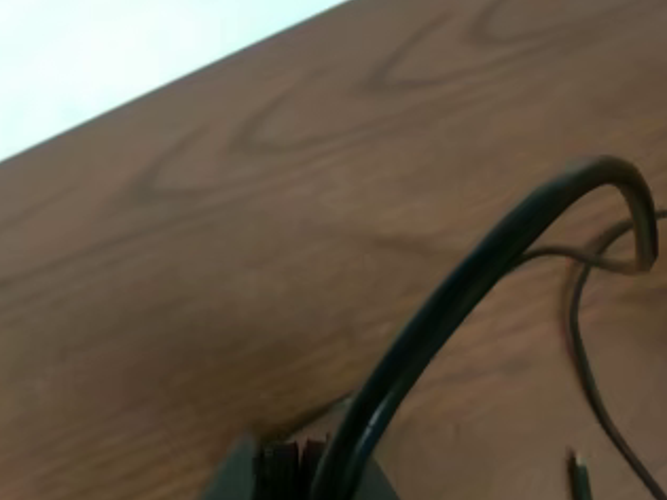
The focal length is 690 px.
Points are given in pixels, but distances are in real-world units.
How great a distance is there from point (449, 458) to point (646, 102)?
284mm

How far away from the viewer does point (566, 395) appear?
15.04 inches

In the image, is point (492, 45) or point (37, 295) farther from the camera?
point (492, 45)

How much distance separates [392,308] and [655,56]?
0.902 feet

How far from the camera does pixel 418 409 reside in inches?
15.36

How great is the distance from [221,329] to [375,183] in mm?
146

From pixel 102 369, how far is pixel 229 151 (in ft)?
0.612

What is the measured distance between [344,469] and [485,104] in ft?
1.504

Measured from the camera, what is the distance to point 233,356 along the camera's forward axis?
426 millimetres

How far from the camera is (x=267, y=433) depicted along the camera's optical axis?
0.396m

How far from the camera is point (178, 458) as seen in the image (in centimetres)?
39.6

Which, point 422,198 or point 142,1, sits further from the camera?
point 142,1

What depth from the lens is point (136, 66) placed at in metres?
0.547

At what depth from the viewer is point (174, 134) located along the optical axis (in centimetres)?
53.9

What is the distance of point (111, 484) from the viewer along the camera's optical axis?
0.394m

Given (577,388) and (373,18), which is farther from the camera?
(373,18)

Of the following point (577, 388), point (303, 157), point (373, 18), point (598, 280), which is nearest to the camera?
point (577, 388)

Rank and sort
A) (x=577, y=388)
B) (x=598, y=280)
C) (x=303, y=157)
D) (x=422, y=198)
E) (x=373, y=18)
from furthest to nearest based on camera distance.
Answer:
(x=373, y=18) → (x=303, y=157) → (x=422, y=198) → (x=598, y=280) → (x=577, y=388)

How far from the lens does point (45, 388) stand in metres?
0.434

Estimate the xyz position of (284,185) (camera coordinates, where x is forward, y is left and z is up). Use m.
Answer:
(0.493, 0.035, 0.047)

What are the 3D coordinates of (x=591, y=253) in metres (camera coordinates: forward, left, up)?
(0.426, -0.156, -0.002)

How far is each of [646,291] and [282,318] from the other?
0.216 metres

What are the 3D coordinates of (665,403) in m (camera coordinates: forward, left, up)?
(0.371, -0.174, -0.080)
